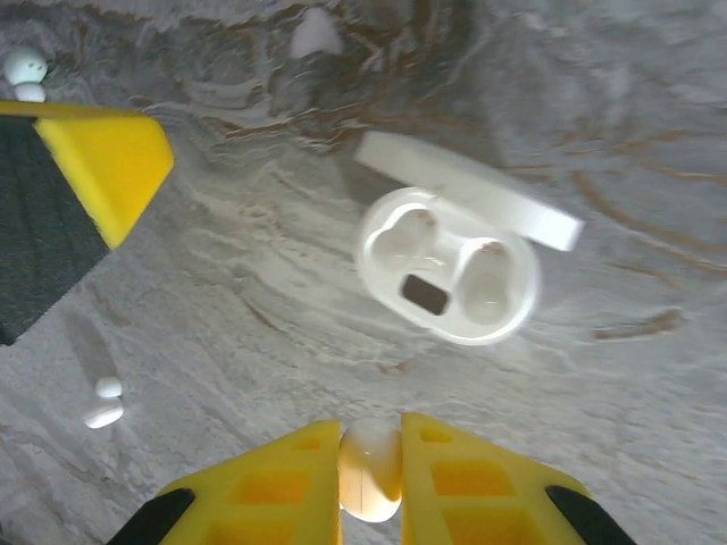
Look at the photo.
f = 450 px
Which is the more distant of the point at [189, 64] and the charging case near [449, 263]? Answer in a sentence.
Depth comparison of the point at [189, 64] and the charging case near [449, 263]: the farther is the point at [189, 64].

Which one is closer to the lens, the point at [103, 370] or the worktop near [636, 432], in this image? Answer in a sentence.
Of the point at [103, 370] and the worktop near [636, 432], nearest the camera position is the worktop near [636, 432].

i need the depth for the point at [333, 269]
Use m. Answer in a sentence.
The estimated depth of the point at [333, 269] from the camera is 0.172 m.

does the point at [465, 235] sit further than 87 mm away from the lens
yes

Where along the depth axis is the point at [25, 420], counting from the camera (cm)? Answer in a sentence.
The depth of the point at [25, 420] is 27.1 cm.

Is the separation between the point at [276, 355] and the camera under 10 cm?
no

